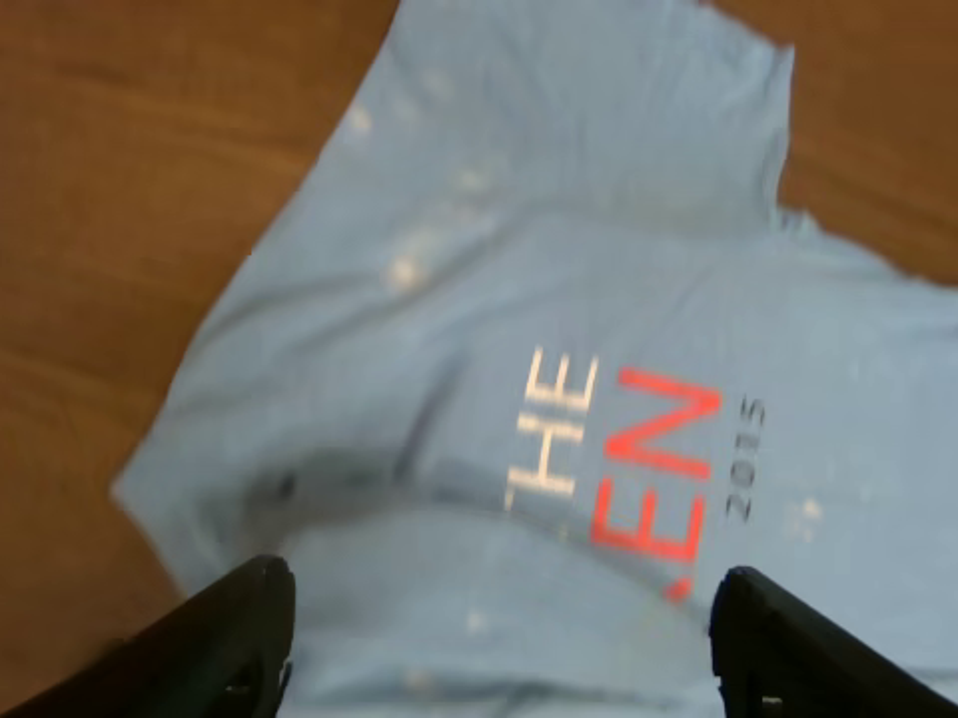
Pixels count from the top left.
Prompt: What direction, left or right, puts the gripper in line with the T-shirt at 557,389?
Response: Right.

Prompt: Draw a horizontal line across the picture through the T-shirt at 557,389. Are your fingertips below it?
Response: Yes.

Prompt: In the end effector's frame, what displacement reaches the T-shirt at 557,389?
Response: Right by 0.023 m, then down by 0.074 m, then forward by 0.196 m.

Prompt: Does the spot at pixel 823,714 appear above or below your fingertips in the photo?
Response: Below.

